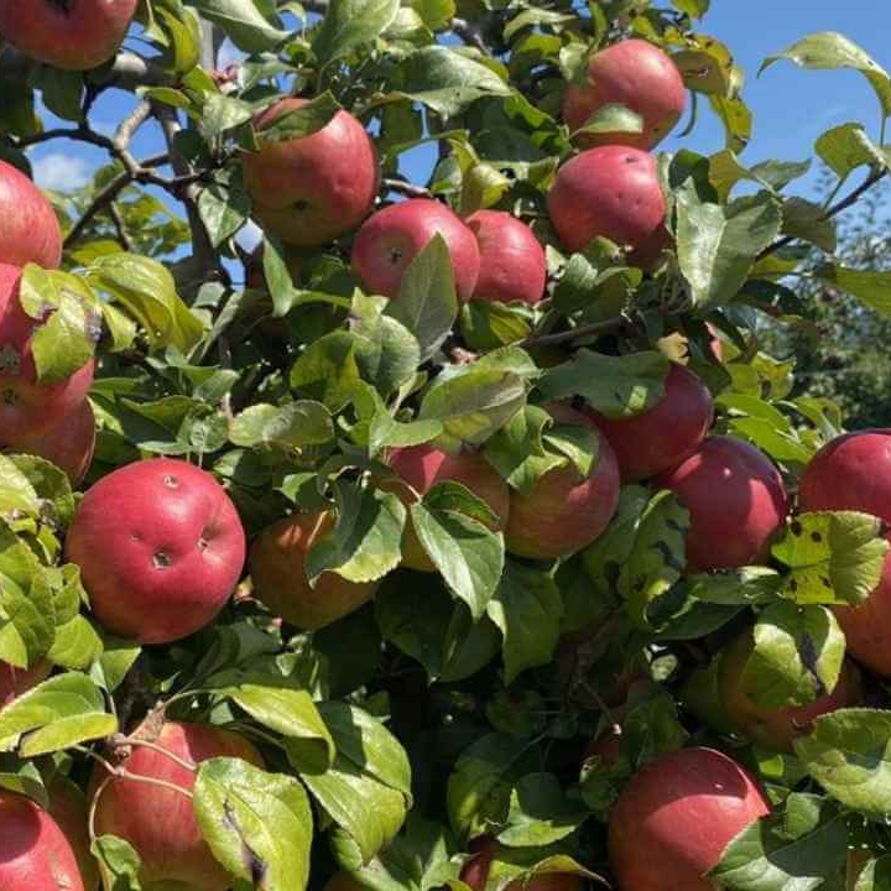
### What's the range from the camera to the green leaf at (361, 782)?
66.5 cm

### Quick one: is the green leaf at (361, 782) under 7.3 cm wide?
Yes

